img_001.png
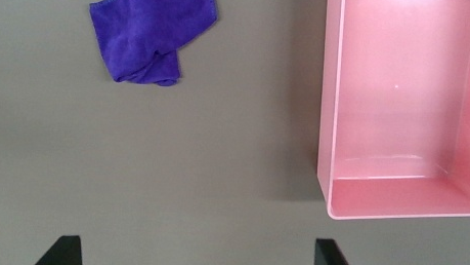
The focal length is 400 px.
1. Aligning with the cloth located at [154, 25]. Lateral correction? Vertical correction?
Left 8.9 centimetres / up 11.9 centimetres
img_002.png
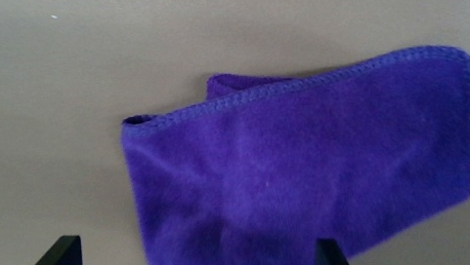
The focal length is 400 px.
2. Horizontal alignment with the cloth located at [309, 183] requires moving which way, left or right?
Right
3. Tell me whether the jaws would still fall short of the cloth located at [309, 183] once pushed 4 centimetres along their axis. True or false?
False
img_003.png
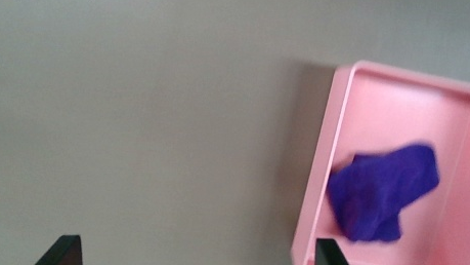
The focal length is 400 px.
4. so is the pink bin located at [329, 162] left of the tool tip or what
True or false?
False
